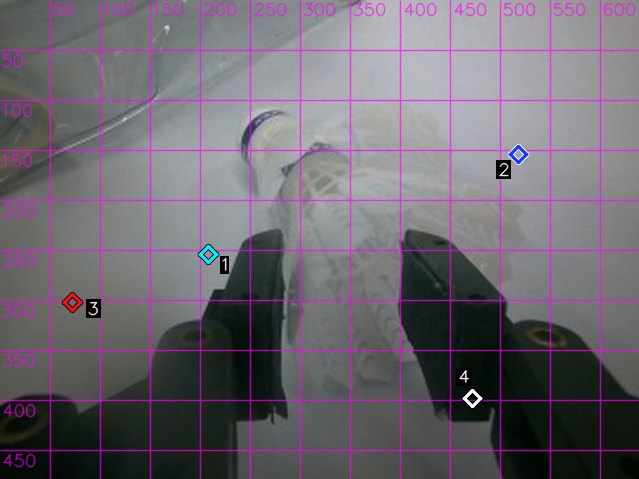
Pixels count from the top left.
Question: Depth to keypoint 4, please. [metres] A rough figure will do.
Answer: 0.07 m

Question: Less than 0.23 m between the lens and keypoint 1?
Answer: yep

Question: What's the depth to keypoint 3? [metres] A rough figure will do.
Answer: 0.15 m

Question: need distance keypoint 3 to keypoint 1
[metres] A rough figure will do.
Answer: 0.05 m

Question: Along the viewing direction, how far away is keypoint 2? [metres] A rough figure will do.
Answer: 0.17 m

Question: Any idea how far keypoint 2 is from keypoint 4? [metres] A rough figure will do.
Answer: 0.12 m

